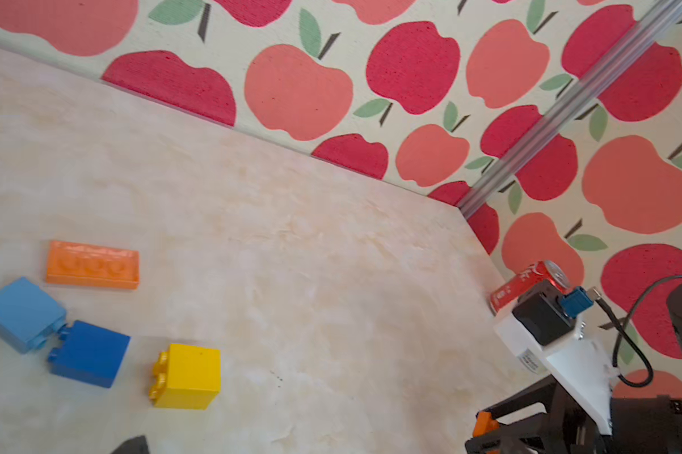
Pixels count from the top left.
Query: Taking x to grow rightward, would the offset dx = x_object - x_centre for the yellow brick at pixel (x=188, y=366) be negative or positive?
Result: Negative.
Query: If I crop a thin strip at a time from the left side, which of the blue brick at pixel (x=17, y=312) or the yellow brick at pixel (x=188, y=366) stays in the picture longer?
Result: The yellow brick.
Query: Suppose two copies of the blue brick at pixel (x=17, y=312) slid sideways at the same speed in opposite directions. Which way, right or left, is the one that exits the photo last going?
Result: Right.
